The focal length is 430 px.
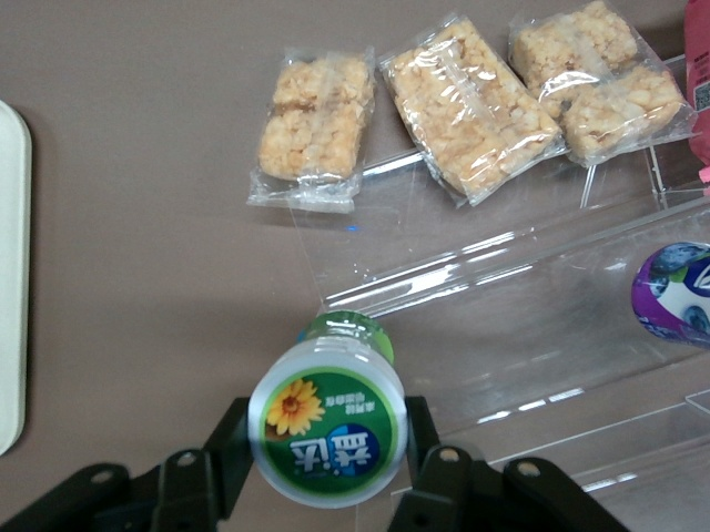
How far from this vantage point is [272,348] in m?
0.309

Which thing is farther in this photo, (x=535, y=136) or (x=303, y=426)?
(x=535, y=136)

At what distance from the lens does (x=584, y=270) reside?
29.9cm

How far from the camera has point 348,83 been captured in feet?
0.879

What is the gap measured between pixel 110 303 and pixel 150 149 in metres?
0.116

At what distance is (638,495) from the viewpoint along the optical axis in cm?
30.9

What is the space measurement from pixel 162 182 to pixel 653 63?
32.4 cm

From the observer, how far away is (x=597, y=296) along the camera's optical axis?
300 mm

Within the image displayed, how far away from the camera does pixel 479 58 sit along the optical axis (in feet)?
0.861

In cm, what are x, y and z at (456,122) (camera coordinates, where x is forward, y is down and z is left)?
(26.3, -8.9, -6.0)

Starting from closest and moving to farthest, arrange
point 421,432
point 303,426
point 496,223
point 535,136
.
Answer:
point 421,432 → point 303,426 → point 535,136 → point 496,223

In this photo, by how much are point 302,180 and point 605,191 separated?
0.208m

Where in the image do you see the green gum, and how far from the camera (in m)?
(327, 420), 0.140 m

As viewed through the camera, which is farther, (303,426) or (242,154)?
(242,154)

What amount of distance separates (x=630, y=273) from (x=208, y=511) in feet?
1.018

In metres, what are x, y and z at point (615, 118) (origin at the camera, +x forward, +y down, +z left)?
(0.241, -0.085, -0.145)

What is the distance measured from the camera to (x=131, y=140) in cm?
30.3

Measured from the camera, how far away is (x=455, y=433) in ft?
1.014
